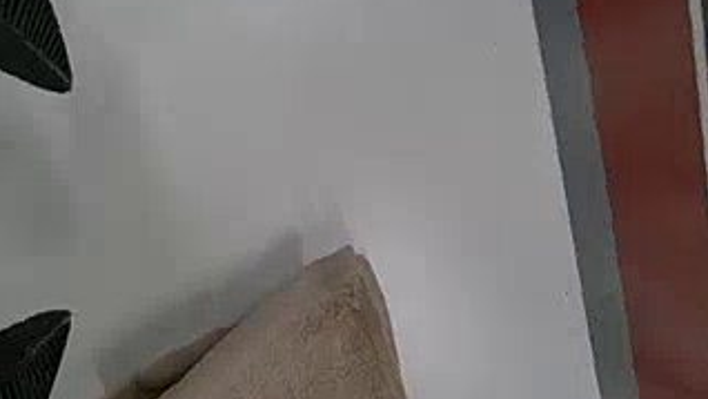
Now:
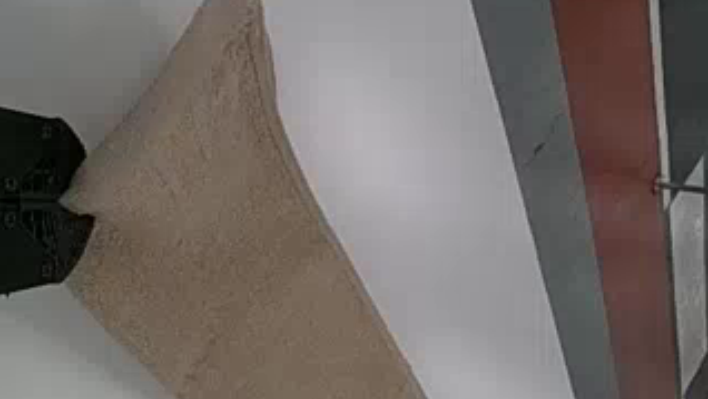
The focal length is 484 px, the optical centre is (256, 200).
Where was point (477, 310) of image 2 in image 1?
out of view
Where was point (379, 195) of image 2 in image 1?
[435, 376]
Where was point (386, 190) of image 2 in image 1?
[443, 372]
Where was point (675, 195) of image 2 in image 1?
out of view
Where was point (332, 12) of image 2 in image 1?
[413, 155]
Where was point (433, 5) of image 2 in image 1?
[521, 170]
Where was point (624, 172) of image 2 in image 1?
[686, 390]
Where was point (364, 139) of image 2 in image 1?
[426, 305]
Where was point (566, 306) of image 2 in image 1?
out of view
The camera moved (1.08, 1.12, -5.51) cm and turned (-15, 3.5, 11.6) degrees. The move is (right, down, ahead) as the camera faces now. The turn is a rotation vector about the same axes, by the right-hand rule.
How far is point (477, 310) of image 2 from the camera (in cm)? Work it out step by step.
Same point in image 1: out of view, so can't triangulate
Estimated depth: about 52.9 cm
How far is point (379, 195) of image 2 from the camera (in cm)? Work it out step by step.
Same point in image 1: (435, 376)
Lens distortion: small
Corrected for the turn = (435, 376) rotated by (15, -3.5, -11.6) degrees = (412, 208)
Disparity in x = 412 - 379 = 33 px
Pixels from centre = 412 - 256 = 156 px
Depth = (focal length * move right - pixels from centre * move ahead) / disparity = (484 * 1.08 - 156 * (-5.51)) / 33 = (522.72 - (-859.56)) / 33 = 1382.28 / 33 = 41.9 cm
